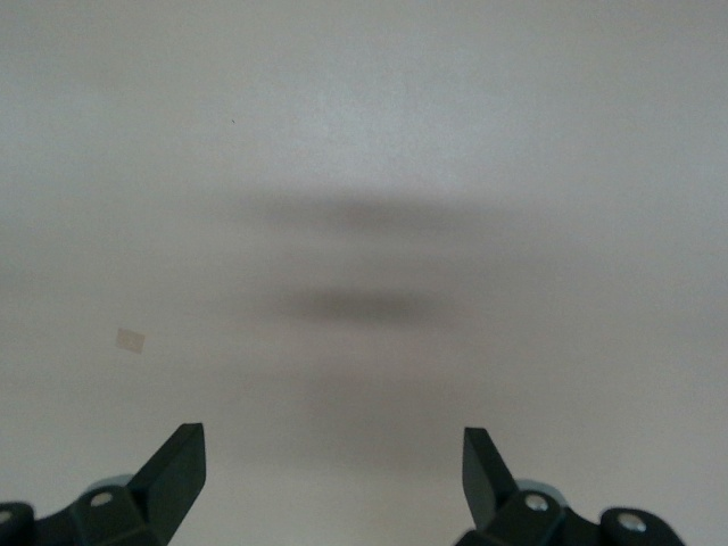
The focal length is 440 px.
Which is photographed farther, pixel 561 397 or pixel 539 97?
pixel 561 397

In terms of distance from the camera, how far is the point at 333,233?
44.5 cm

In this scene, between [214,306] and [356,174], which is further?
[214,306]

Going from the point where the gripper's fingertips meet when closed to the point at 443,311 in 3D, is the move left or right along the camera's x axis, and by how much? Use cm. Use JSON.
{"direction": "right", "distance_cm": 9.0}

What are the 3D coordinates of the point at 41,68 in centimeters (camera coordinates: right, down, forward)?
(-30.9, -19.6, 41.5)

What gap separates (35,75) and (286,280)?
1.005 feet

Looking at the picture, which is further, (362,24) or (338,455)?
(338,455)

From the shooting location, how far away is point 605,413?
0.48 m

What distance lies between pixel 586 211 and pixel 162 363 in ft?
1.56

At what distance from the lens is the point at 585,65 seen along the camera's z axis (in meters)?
0.40

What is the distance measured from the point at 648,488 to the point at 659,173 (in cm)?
35.9

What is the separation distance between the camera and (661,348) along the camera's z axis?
1.526 feet

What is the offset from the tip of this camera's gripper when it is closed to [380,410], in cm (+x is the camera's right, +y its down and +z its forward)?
(2.6, 9.1, 32.6)

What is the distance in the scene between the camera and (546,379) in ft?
1.56

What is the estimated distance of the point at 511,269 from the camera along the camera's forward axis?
0.45 m

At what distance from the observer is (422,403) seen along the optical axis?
19.16 inches

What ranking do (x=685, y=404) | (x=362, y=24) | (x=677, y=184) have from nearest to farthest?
(x=362, y=24) < (x=677, y=184) < (x=685, y=404)

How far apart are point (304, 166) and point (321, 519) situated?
0.41 m

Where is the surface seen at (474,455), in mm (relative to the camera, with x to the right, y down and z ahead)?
(32, 53, 129)

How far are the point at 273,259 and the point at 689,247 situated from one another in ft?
1.38

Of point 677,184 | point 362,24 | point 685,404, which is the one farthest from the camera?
point 685,404

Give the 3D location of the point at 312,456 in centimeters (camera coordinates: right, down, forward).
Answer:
(-6.3, 21.0, 50.7)

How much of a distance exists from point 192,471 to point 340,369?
0.34m

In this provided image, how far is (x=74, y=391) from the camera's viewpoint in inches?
19.50

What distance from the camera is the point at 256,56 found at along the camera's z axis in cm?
40.7

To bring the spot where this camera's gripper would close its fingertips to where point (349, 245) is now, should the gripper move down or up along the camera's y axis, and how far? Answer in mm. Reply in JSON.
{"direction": "up", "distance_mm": 90}

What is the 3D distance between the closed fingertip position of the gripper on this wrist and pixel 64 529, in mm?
87
